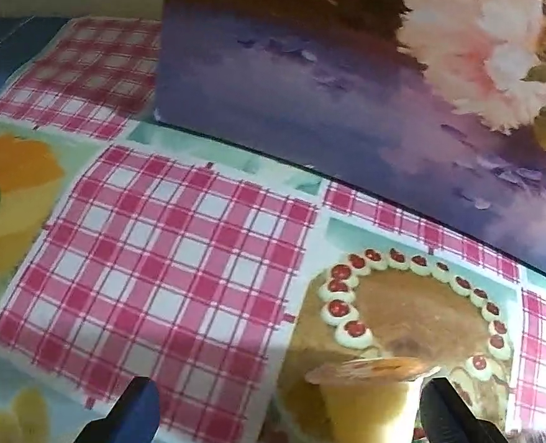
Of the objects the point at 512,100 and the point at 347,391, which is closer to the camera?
the point at 347,391

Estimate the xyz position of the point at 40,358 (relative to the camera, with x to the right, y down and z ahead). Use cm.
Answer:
(-10.0, 5.4, 13.3)

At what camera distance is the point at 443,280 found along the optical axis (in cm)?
17.5

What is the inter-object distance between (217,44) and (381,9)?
7.9 cm

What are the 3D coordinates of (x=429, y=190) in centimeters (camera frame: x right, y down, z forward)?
(8.0, -1.8, 18.5)

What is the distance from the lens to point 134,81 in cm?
23.4

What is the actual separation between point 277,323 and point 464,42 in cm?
14.7

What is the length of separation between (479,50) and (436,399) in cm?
14.0

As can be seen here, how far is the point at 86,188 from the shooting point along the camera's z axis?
0.597 ft

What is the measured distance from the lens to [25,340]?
0.136 m

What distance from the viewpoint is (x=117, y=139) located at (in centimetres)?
20.3

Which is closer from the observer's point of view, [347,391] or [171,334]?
[347,391]

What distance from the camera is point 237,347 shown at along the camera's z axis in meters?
0.147

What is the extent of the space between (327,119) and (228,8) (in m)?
0.073

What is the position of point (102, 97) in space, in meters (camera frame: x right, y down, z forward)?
(-0.110, -0.084, 0.224)

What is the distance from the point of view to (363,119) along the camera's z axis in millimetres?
175

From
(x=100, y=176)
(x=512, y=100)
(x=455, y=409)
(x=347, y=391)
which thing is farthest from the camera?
(x=100, y=176)

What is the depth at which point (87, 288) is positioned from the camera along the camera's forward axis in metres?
0.153

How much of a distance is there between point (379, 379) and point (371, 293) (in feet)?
0.185

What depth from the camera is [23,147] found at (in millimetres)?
196

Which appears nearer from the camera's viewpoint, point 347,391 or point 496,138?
point 347,391

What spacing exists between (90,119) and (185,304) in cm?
13.8

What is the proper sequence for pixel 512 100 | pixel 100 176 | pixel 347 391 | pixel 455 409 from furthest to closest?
pixel 100 176, pixel 512 100, pixel 347 391, pixel 455 409
